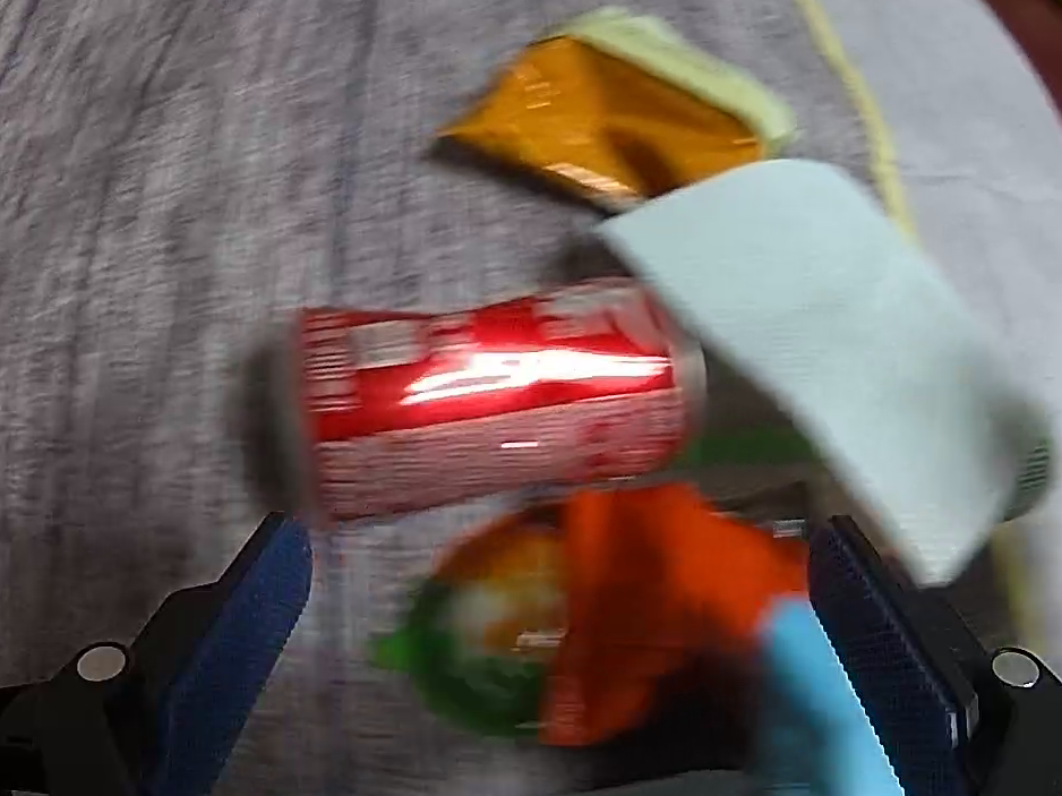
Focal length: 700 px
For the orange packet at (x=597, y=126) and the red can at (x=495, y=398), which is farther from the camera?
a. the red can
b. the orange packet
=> b
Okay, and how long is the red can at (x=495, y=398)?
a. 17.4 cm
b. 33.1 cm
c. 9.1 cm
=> c
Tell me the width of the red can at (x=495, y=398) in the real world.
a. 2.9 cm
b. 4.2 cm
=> b
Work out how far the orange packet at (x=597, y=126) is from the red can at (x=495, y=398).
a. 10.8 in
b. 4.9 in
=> b
